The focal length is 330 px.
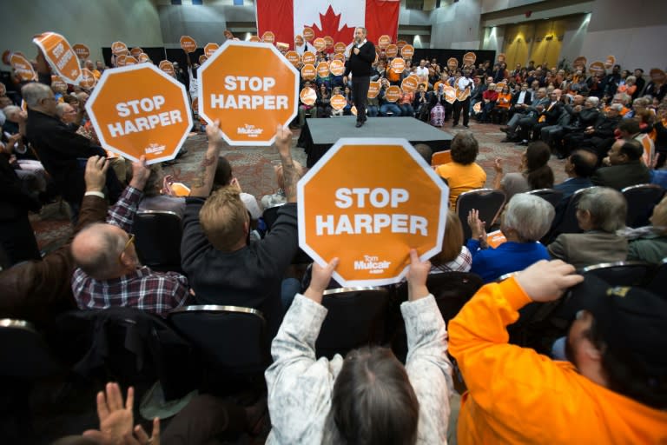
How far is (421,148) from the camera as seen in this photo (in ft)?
11.2

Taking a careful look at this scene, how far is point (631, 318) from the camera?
647mm

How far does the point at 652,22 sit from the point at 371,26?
10241 millimetres

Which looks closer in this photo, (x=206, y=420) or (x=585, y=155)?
(x=206, y=420)

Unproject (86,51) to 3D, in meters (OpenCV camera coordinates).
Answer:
(-6.27, -4.33, 8.45)

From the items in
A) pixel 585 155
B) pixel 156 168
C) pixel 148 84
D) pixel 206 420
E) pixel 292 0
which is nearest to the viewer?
pixel 206 420

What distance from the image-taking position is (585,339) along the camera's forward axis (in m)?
0.75

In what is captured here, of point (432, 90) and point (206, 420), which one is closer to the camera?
point (206, 420)

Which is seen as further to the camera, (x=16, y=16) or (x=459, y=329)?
(x=16, y=16)

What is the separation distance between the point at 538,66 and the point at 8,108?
62.2 ft

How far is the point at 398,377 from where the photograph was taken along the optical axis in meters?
0.73

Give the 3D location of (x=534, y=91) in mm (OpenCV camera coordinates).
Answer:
(5875, -3819, 9727)

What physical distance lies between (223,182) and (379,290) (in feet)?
5.00

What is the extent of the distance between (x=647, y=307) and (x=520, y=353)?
26 centimetres

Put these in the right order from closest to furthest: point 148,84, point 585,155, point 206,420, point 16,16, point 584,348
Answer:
point 584,348, point 206,420, point 148,84, point 585,155, point 16,16

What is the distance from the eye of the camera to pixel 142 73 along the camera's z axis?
160 centimetres

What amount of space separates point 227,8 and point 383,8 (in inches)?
370

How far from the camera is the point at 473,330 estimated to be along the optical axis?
0.84 metres

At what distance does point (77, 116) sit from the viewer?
3488mm

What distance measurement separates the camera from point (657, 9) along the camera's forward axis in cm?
1049

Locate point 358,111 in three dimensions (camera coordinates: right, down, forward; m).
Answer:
(0.49, -2.19, 6.59)

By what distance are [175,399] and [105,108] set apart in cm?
151

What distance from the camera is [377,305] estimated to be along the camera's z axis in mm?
1596
